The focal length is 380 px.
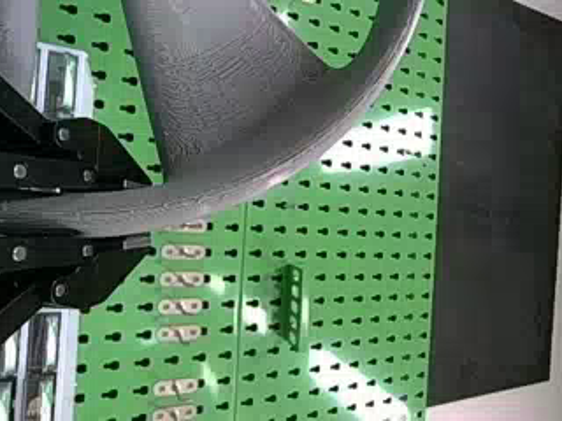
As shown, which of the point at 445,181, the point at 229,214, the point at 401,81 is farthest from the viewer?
the point at 445,181

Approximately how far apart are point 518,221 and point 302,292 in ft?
2.669

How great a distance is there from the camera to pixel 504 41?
1088 mm

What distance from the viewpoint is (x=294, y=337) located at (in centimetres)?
73.3

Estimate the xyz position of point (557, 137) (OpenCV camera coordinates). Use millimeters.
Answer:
(914, -241, 1191)

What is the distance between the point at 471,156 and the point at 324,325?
2.121ft

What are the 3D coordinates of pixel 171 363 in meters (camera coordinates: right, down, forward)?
(-0.197, 0.279, 0.694)

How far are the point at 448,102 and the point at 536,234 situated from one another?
0.536 m

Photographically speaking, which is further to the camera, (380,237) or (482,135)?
(482,135)

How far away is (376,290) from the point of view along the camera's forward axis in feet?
2.804

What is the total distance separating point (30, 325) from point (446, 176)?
95.9cm

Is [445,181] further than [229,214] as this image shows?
Yes

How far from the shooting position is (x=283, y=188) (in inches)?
30.55

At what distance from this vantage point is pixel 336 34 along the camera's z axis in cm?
81.9

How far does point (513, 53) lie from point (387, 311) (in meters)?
0.883

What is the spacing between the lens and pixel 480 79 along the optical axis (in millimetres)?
1050

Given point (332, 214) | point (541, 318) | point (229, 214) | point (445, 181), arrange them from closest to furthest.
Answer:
point (229, 214)
point (332, 214)
point (445, 181)
point (541, 318)

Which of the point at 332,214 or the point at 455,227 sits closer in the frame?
the point at 332,214

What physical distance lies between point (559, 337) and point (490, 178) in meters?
0.618

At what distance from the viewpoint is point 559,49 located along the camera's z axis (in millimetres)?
1193

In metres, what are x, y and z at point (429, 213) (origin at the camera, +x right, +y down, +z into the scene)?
(0.366, 0.007, 0.914)

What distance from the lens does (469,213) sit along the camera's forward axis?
104.6 cm

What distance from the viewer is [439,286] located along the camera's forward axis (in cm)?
99.9
